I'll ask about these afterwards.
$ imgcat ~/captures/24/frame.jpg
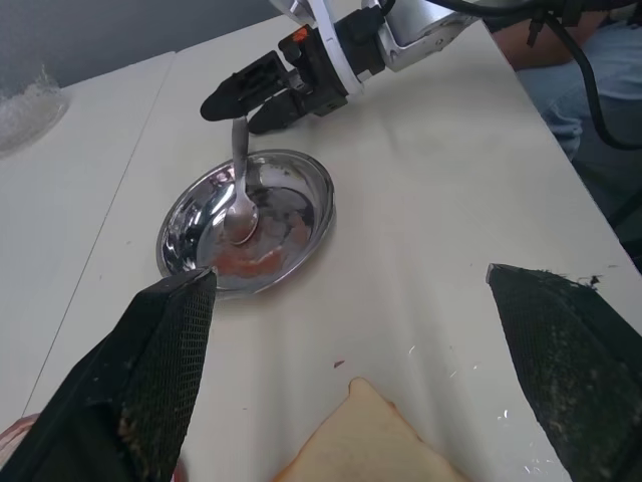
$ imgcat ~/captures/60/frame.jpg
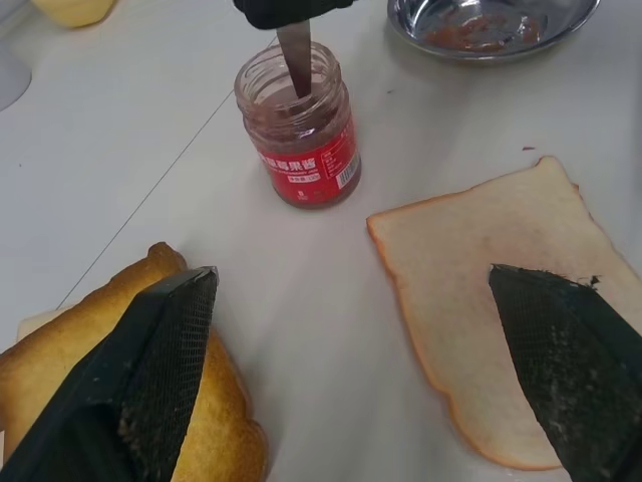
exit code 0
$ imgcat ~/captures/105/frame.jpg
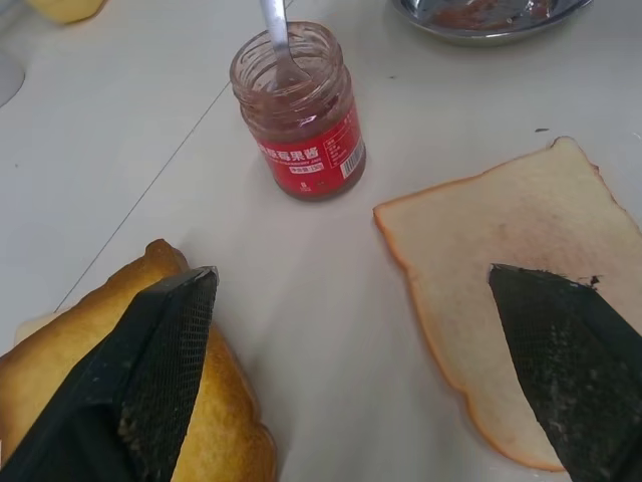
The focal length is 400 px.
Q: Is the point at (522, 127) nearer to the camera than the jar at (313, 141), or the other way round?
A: the jar at (313, 141)
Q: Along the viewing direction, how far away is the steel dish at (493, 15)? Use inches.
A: 10.9 in
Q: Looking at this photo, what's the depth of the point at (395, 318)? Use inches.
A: 7.7 in
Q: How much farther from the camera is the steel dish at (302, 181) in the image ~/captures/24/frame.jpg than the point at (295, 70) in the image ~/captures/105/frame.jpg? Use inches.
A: 4.7 in
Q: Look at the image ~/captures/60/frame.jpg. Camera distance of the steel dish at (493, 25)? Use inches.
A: 11.6 in
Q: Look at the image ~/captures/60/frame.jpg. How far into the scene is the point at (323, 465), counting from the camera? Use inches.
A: 7.1 in
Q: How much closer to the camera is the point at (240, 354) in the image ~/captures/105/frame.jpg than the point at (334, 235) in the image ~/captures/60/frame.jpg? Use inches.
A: 1.2 in
